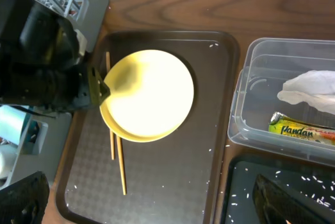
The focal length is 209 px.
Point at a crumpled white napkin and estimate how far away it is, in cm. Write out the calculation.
Position in the image: (320, 93)
Edges: (316, 109), (328, 71)
Size in pixels = sqrt((328 - 316)^2 + (109 - 71)^2) = 40 px
Actual size ≈ 5.6 cm
Depth = focal length * actual size / size in pixels = 209 * 5.6 / 40 = 29.3 cm
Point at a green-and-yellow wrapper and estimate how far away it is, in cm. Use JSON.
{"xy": [310, 131], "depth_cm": 30.7}
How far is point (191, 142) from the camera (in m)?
0.368
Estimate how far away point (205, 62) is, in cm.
39.9
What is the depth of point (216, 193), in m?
0.333
